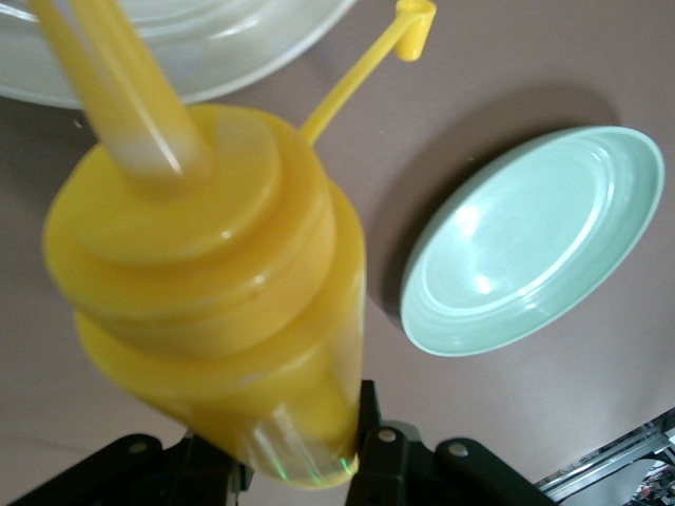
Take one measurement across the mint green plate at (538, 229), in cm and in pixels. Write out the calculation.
True size ≈ 19.0 cm
Opposite edges: (410, 339), (645, 136)
Apparent size = √((645 − 410)² + (339 − 136)²) = 311 px
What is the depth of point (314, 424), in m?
0.098
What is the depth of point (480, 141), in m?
0.228
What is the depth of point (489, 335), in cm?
34.5
